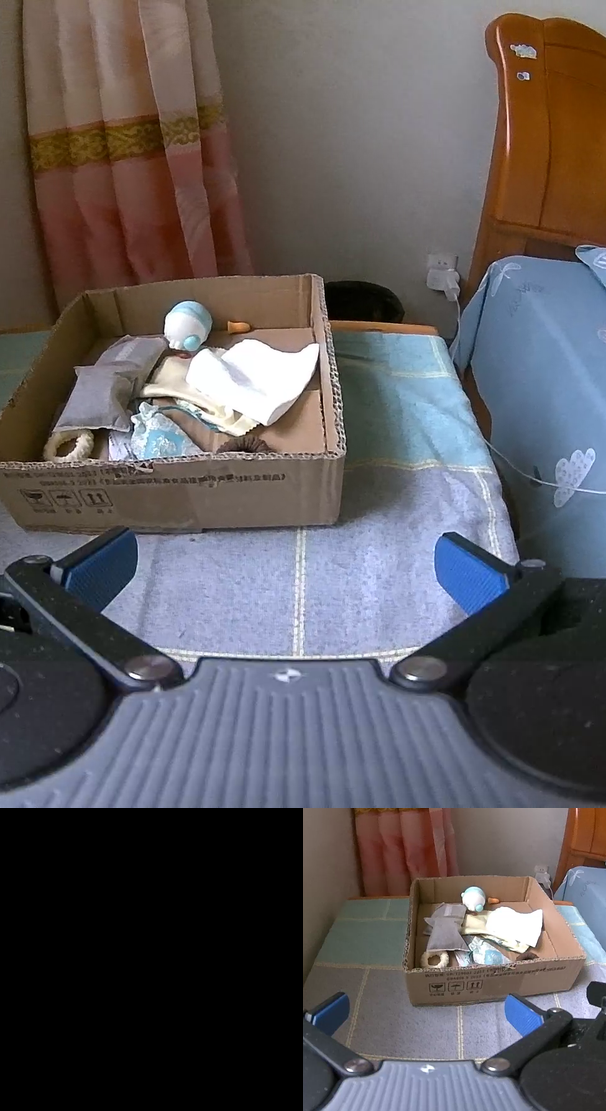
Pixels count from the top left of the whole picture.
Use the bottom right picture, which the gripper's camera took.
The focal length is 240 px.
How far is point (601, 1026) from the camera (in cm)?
7.0
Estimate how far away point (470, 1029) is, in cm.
30.4
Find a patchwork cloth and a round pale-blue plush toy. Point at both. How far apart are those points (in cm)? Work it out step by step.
Patchwork cloth: pixel (366, 940), depth ≈ 44.3 cm
Round pale-blue plush toy: pixel (473, 897), depth ≈ 45.4 cm
Offset in the image plane ≈ 22.1 cm
Depth offset = 45.4 - 44.3 = 1.1 cm
Total distance = √(offset in the image plane² + depth offset²) = √(22.1² + 1.1²) = 22.1 cm
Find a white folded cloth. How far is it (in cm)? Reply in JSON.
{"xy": [515, 921], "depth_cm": 44.3}
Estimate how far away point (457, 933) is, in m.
0.38
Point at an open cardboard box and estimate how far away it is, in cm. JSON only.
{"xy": [494, 982], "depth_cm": 30.2}
